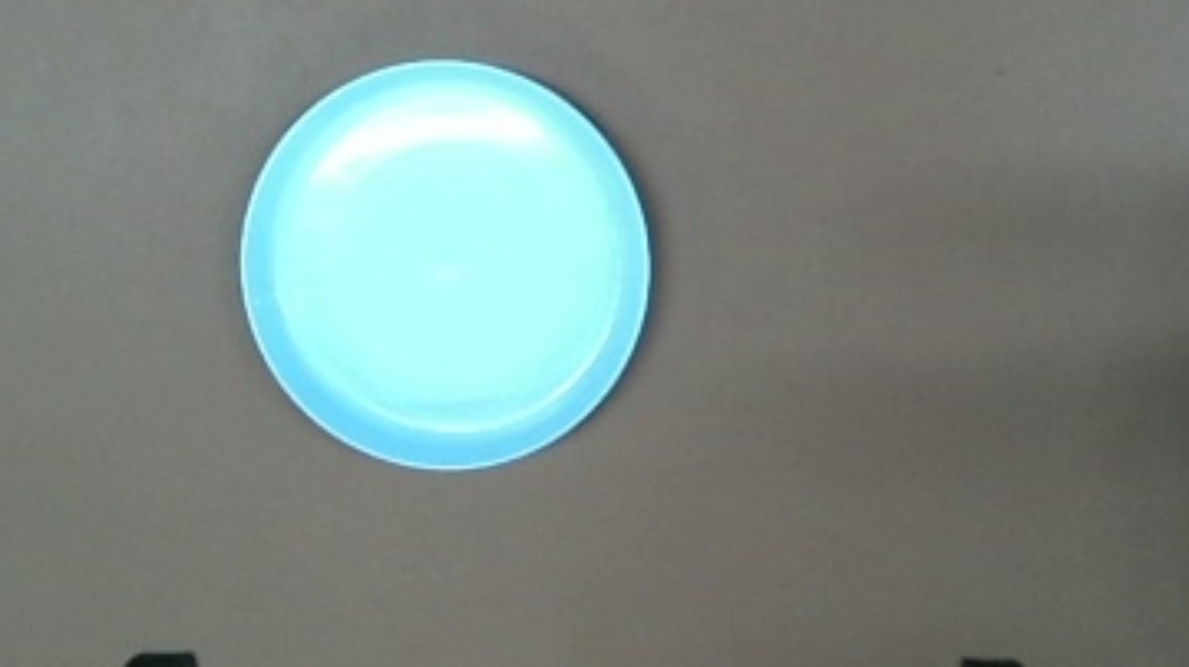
I'd like to know the width of the light blue plate.
18.5 centimetres.

